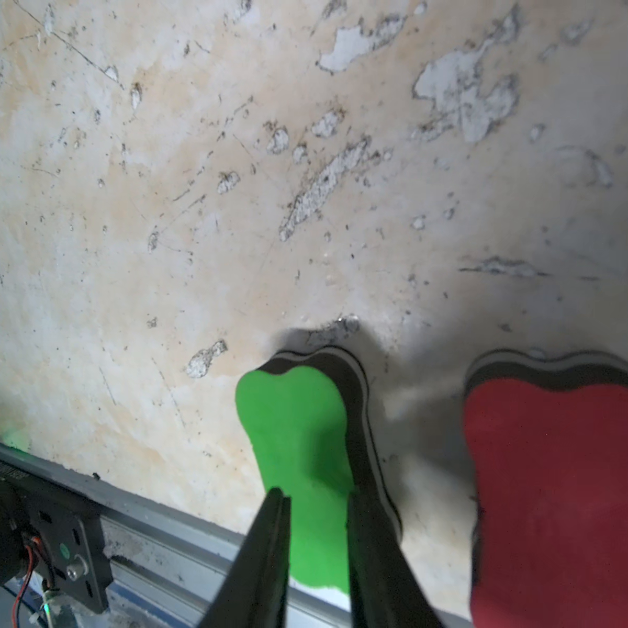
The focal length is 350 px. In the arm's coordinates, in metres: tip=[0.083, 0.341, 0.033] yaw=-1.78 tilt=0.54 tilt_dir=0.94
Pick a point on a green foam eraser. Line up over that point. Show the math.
Green foam eraser: at (294, 435)
Where the gripper would land: (317, 493)
Error right in the image ≈ -0.008 m
Error up in the image ≈ 0.015 m
Image right, in the arm's axes = (cos(yaw), sin(yaw)) = (cos(-1.78), sin(-1.78)) = (-0.208, -0.978)
Image up, in the arm's axes = (-sin(yaw), cos(yaw)) = (0.978, -0.208)
Move = error right * image right + error up * image up = -0.008 * (-0.208, -0.978) + 0.015 * (0.978, -0.208) = (0.016, 0.005) m
New position = tip + move = (0.083, 0.341) + (0.016, 0.005) = (0.099, 0.346) m
Length of the move = sqrt(0.016^2 + 0.005^2) = 0.017 m
Lined up before moving (within 0.02 m)? 0.017 < 0.02, so yes
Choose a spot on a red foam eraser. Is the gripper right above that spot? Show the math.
Red foam eraser: at (567, 478)
Where the gripper would land: (317, 493)
Error right in the image ≈ 0.054 m
Error up in the image ≈ 0.023 m
Image right, in the arm's axes = (cos(yaw), sin(yaw)) = (cos(-1.78), sin(-1.78)) = (-0.208, -0.978)
Image up, in the arm's axes = (-sin(yaw), cos(yaw)) = (0.978, -0.208)
Move = error right * image right + error up * image up = 0.054 * (-0.208, -0.978) + 0.023 * (0.978, -0.208) = (0.011, -0.058) m
New position = tip + move = (0.083, 0.341) + (0.011, -0.058) = (0.094, 0.283) m
Length of the move = sqrt(0.011^2 + (-0.058)^2) = 0.059 m
Lined up (within 0.02 m)? 0.059 >= 0.02, so no
